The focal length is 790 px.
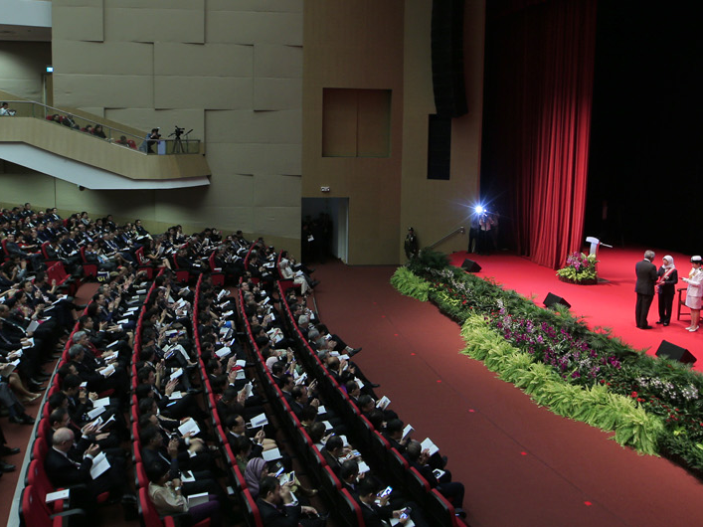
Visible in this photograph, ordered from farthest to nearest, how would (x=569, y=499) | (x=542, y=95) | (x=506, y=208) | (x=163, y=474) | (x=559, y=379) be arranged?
(x=506, y=208) > (x=542, y=95) > (x=559, y=379) > (x=569, y=499) > (x=163, y=474)

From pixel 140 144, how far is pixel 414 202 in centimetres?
745

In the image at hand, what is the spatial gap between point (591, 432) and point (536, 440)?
0.69 metres

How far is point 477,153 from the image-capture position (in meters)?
21.2

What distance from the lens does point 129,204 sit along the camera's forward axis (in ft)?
71.0

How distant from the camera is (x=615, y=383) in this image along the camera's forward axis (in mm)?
9140

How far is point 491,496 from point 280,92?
1625 cm

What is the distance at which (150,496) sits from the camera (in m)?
5.61

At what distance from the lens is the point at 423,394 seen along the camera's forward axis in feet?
33.7

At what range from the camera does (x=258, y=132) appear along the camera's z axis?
21849 millimetres

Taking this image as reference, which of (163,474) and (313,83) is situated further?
(313,83)

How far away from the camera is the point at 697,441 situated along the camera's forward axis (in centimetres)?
779

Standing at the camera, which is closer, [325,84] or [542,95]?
[542,95]

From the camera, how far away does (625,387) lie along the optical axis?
354 inches

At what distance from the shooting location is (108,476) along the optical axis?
6.07 m

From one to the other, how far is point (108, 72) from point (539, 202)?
11.7 metres

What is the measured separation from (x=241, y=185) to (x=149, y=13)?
5.16 meters

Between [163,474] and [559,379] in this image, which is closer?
[163,474]

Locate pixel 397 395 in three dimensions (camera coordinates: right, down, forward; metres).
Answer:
(0.59, 1.71, 10.25)

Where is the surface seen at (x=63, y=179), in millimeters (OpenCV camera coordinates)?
(-7307, -2130, 19814)

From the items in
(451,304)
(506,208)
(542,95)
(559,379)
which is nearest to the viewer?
(559,379)

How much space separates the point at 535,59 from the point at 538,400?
11368 mm

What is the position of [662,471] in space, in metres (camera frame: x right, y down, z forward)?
(3.07, 2.05, 7.82)
